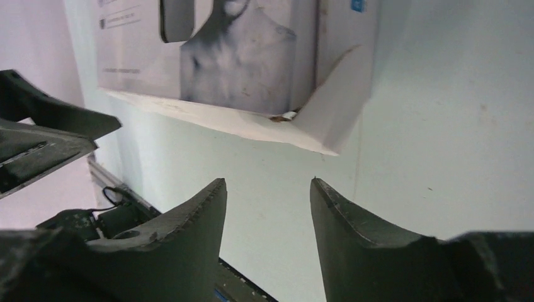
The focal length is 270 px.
Input: Please report the left/right offset of the white box at (147, 66) from the gripper. Give it in cm.
Output: left by 9.2 cm
Input: Is the white box at (147, 66) beyond where the jaws end up after a 6 cm advance along their pointing direction?
Output: yes
